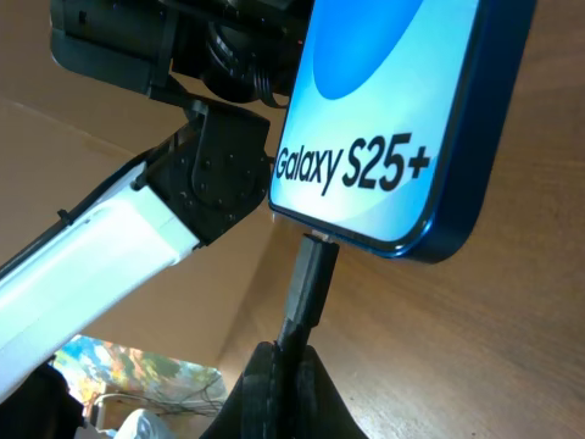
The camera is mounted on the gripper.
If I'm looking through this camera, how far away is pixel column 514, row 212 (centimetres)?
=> Around 40.3cm.
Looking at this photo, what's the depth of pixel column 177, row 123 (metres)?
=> Around 0.814m.
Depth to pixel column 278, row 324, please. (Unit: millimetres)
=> Around 752mm.
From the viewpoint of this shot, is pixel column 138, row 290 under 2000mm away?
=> Yes.
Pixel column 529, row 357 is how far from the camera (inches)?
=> Around 13.3in.
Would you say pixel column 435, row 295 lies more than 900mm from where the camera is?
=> No.
